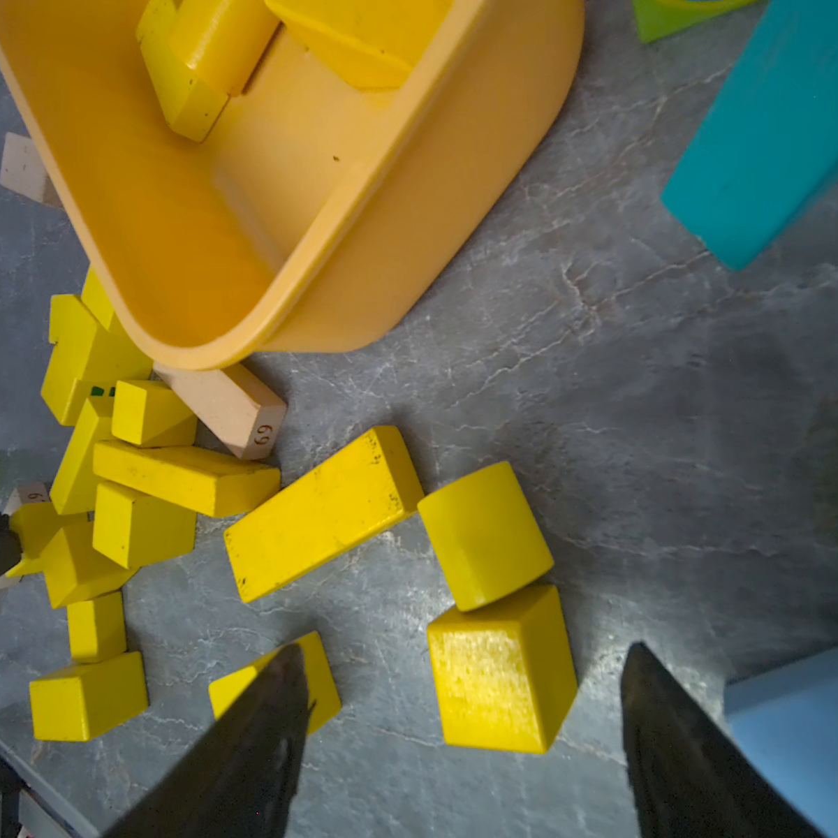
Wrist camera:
### If the photo were rotated 180 degrees, which side of the plain tan wooden block seen at (229, 397) would the yellow block seen at (359, 493) be on, right or left?
left

### A sideways reach starts at the yellow block seen at (359, 493) and ends at the plain tan wooden block seen at (229, 397). Which image direction is that, right or left?
left

